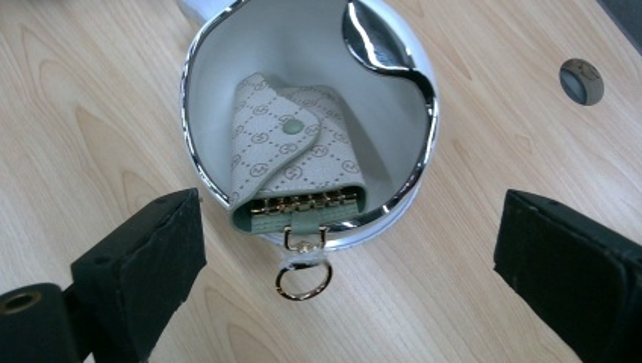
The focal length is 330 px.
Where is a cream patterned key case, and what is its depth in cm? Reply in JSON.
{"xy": [292, 156], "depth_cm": 15.2}
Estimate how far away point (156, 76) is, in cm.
24.2
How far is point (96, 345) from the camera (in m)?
0.061
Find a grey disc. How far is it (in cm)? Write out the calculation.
Location: (583, 79)
Endpoints: (563, 63), (600, 100)
Size in the image = √((600 − 563)² + (100 − 63)²) = 52 px
Physical size ≈ 5.1 cm
Distance from the camera = focal length × physical size ÷ size in the image = 330 × 5.1 ÷ 52 = 32.4 cm
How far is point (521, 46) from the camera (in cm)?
31.1
